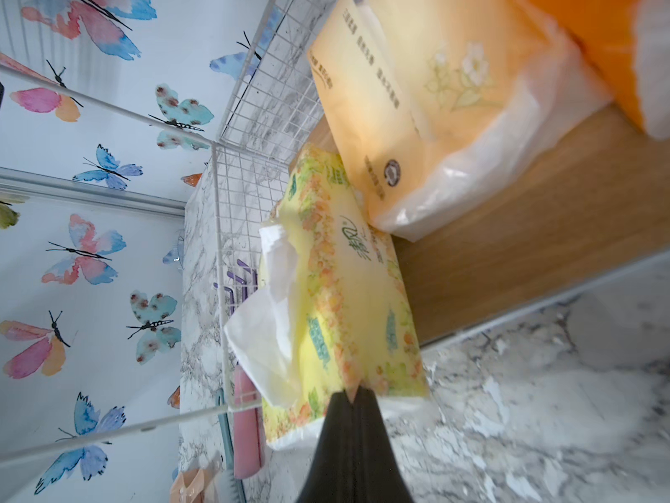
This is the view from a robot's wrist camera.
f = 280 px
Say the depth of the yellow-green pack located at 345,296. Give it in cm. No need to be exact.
10 cm
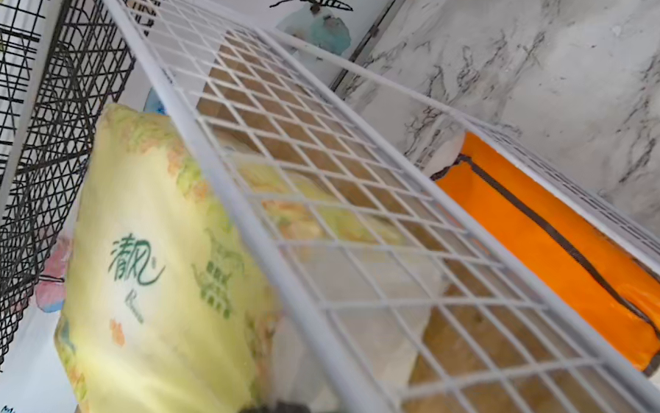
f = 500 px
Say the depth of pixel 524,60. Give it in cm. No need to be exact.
38 cm
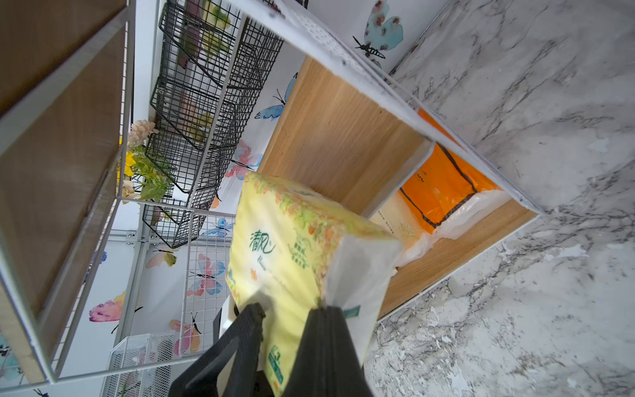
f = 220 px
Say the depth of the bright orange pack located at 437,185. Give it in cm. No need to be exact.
27 cm
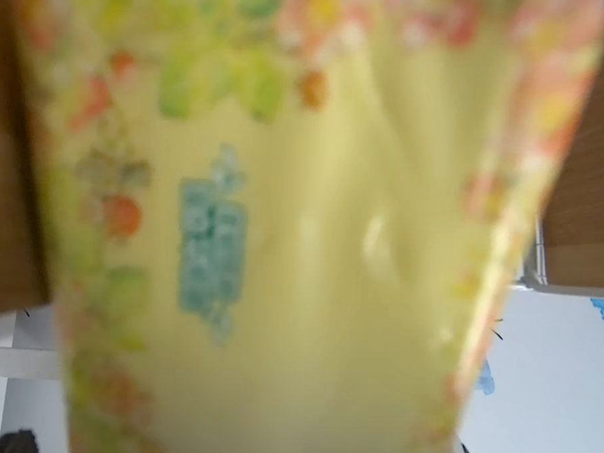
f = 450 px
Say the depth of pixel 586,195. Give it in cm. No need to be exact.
19 cm
